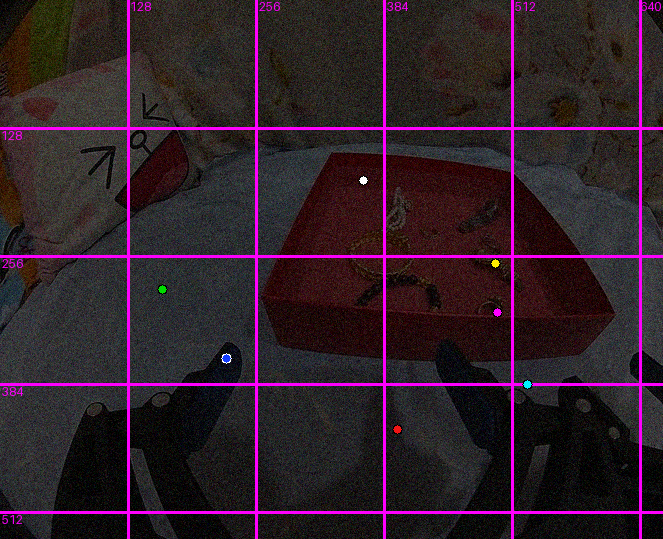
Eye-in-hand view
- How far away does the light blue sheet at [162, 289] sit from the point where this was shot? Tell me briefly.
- 212 millimetres or so.
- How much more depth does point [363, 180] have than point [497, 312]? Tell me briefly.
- By about 152 millimetres.
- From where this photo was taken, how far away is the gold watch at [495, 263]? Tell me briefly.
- About 206 millimetres from the camera.
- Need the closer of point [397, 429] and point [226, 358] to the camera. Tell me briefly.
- Point [226, 358] is in front.
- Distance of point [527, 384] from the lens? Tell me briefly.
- Approximately 131 millimetres.
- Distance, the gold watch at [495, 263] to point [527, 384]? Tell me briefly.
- I get 112 millimetres.
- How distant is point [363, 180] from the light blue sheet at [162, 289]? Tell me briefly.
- Close to 264 millimetres.
